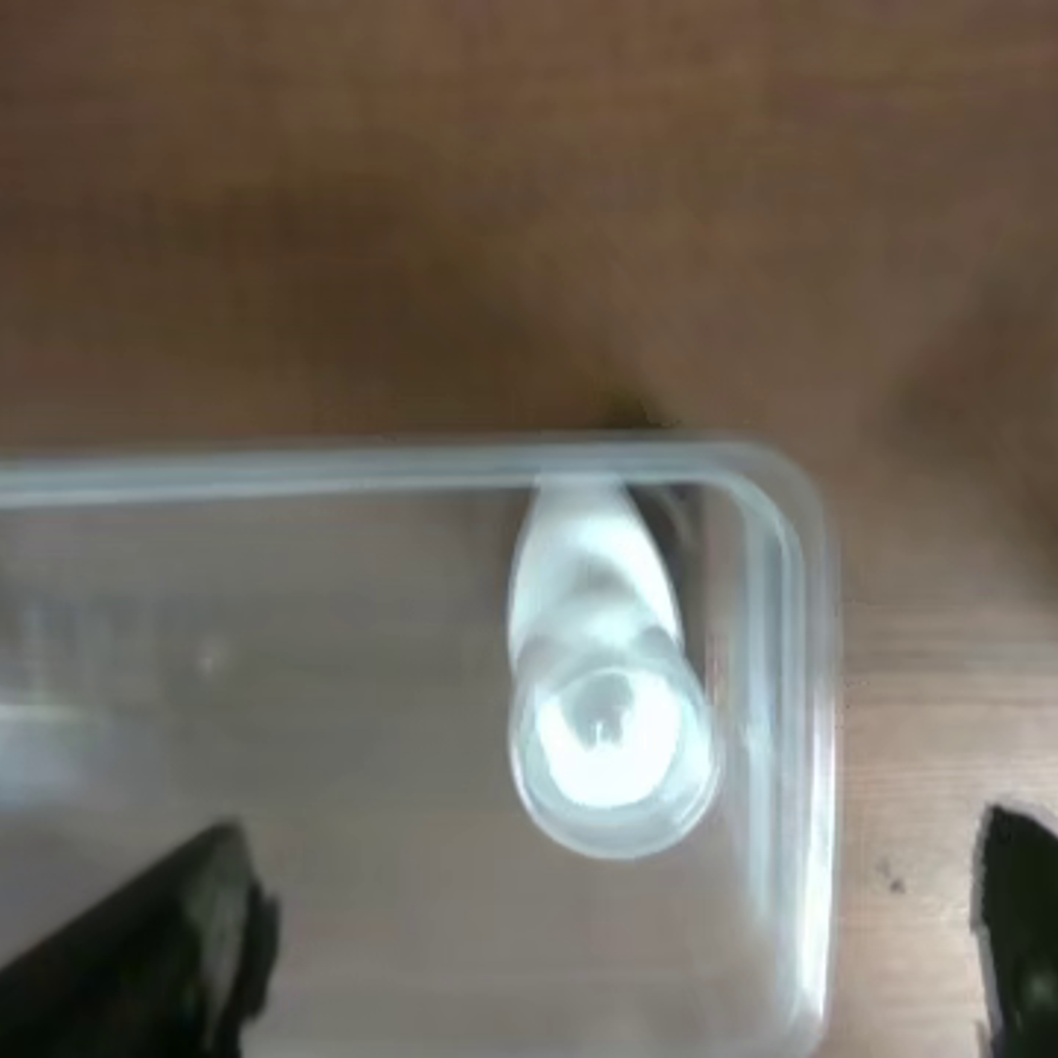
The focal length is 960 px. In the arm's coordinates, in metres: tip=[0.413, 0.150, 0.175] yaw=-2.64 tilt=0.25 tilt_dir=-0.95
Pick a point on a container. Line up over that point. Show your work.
Container: pixel (10, 665)
Spot straight below the gripper: (592, 680)
Gap right in the image ≈ -0.181 m
Gap up in the image ≈ -0.042 m
Image right, in the arm's axes = (cos(yaw), sin(yaw)) = (cos(-2.64), sin(-2.64)) = (-0.877, -0.481)
Image up, in the arm's axes = (-sin(yaw), cos(yaw)) = (0.481, -0.877)
Move = gap right × image right + gap up × image up = -0.181 × (-0.877, -0.481) + (-0.042) × (0.481, -0.877) = (0.139, 0.124) m
Target = tip + move = (0.413, 0.150) + (0.139, 0.124) = (0.552, 0.274) m
Length of the move = √(0.139² + 0.124²) = 0.186 m
Lined up before moving (within 0.02 m)? 0.186 ≥ 0.02, so no
